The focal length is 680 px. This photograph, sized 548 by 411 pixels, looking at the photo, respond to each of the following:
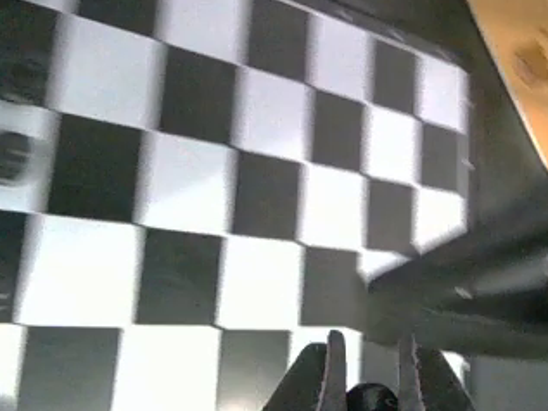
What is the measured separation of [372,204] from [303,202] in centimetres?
3.6

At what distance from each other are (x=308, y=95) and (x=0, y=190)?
4.66 inches

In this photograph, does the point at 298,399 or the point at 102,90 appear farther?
the point at 102,90

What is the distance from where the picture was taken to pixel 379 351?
0.282 m

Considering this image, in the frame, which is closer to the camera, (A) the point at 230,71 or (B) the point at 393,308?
(B) the point at 393,308

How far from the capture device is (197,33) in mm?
243

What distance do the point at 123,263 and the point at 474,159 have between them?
183mm

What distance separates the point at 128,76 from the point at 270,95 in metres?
0.056

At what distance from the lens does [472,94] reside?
33.1 cm

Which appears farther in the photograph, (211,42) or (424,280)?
(211,42)

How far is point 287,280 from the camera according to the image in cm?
25.7

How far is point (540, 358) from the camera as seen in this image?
0.162 m

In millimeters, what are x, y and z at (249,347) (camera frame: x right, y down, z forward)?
(-8, 50, 247)

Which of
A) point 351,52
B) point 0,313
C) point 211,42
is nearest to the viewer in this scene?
point 0,313

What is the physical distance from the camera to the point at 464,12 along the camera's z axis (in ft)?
1.171

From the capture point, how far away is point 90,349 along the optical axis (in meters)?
0.216

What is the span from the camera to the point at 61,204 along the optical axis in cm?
21.3

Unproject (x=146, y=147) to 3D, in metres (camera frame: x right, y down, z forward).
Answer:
(-0.041, -0.019, 0.229)

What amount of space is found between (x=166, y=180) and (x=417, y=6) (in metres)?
0.176

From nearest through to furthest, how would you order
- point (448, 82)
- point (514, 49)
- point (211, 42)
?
1. point (211, 42)
2. point (448, 82)
3. point (514, 49)

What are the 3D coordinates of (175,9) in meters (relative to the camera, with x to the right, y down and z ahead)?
(-0.034, -0.069, 0.238)

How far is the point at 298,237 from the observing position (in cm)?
26.1

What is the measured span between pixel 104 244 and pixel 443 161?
0.165m
